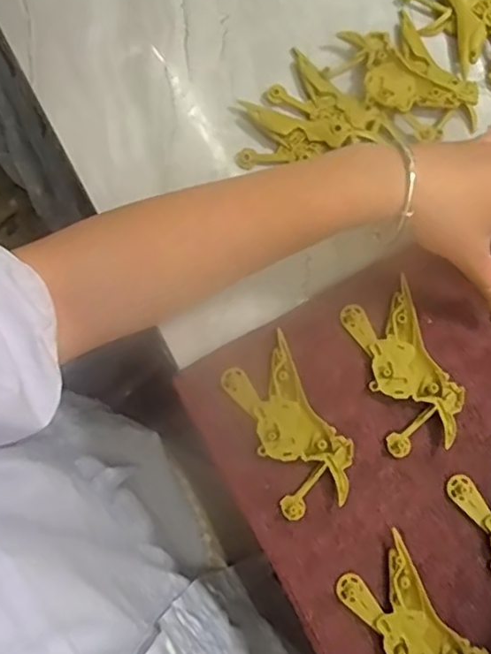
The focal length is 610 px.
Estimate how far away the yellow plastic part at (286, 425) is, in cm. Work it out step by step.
Edge pixels: (272, 350), (344, 503)
Real size ≈ 10.4 cm
Size in pixels = √((344 - 272)² + (503 - 350)²) = 169 px
Distance = focal length · real size / size in pixels = 610 · 10.4 / 169 = 37.5 cm
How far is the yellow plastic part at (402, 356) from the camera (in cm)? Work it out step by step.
Edge pixels: (394, 292), (449, 447)
Real size ≈ 10.4 cm
Size in pixels = √((449 - 394)² + (447 - 292)²) = 164 px
Distance = focal length · real size / size in pixels = 610 · 10.4 / 164 = 38.7 cm
